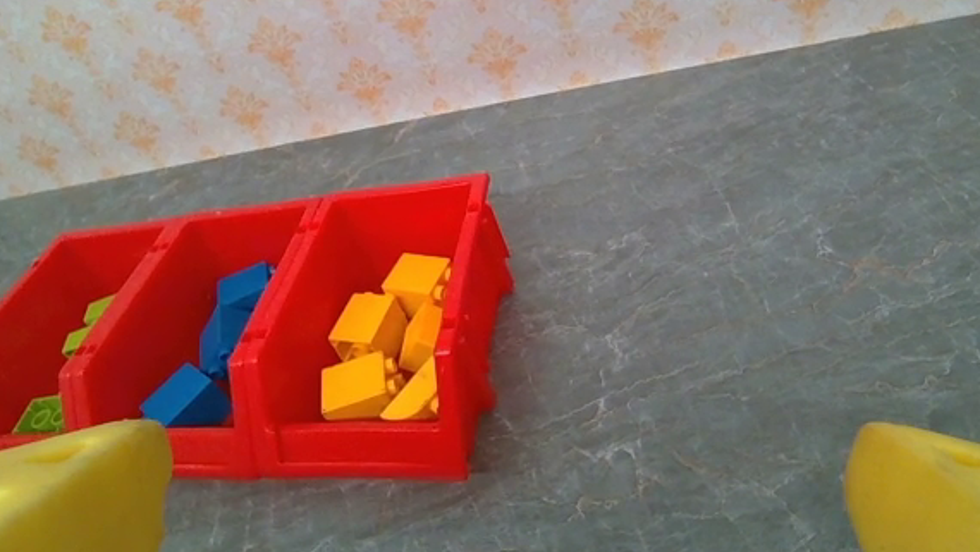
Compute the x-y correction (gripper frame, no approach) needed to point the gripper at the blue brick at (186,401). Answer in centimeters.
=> Move 20.0 cm to the left and 21.8 cm down.
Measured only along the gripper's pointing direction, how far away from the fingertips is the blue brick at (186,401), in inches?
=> Something like 9.8 in.
